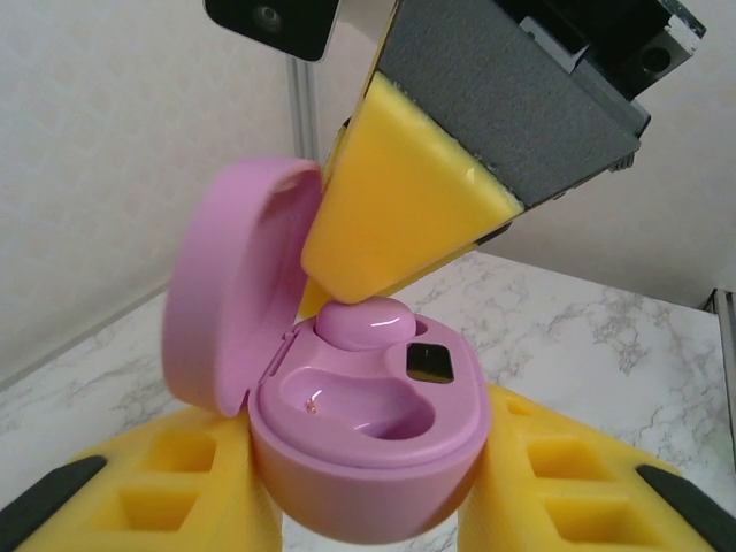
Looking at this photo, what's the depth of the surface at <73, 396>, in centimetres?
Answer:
roughly 49.7 centimetres
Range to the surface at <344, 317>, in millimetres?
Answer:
roughly 91 millimetres
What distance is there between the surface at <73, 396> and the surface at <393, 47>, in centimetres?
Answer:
roughly 56.1 centimetres
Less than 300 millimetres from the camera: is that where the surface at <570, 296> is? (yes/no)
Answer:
no
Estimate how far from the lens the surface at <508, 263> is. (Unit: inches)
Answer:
roughly 28.4 inches
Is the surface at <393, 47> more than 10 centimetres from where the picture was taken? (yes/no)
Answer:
no
